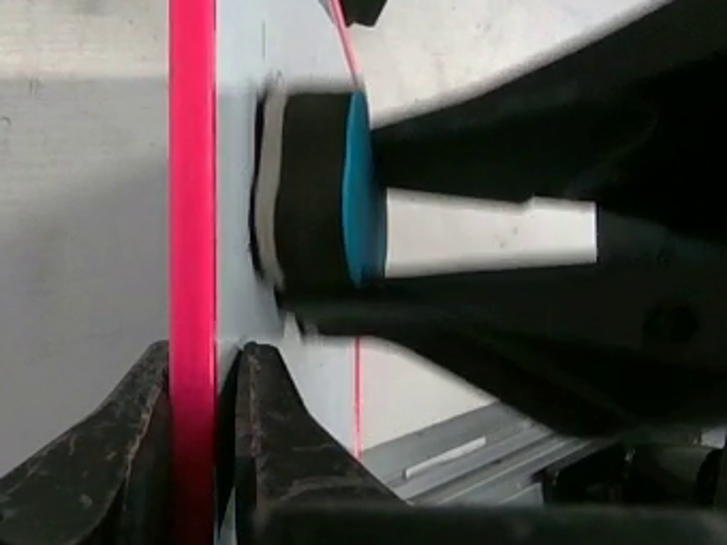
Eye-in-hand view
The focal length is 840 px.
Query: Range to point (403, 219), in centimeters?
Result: Approximately 49 cm
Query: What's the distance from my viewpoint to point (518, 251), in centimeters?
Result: Approximately 57 cm
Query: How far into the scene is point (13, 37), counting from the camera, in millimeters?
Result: Approximately 332 mm
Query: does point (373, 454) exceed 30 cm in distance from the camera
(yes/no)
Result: Yes
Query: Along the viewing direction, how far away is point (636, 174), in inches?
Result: Approximately 8 in
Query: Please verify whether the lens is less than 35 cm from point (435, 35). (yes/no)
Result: No
